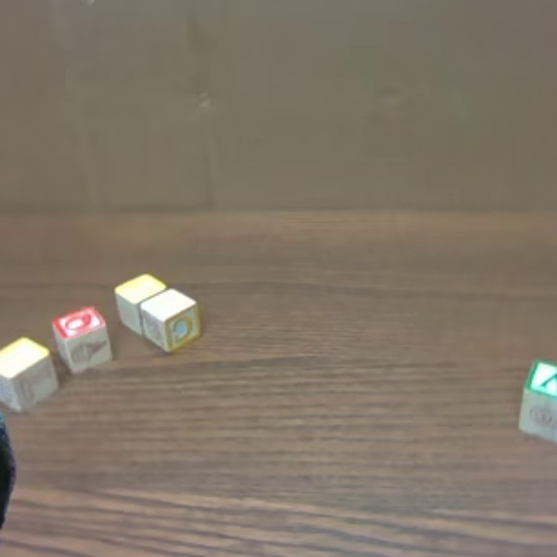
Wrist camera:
- how far is it the red-faced cube at (82, 329) to the hammer-marked block at (20, 369)
a) 2.3 centimeters
b) 4.8 centimeters
- b
- I'm curious how wide the red-faced cube at (82, 329) is.
a) 11.7 centimeters
b) 3.2 centimeters
c) 6.2 centimeters
- b
- Tell me how far into the scene the red-faced cube at (82, 329) sits, measured from the camera.
a) 40.2 centimeters
b) 20.0 centimeters
c) 9.9 centimeters
- a
- How far away does the hammer-marked block at (20, 369) sit from the point where this was shot?
a) 68.5 centimeters
b) 36.8 centimeters
- b
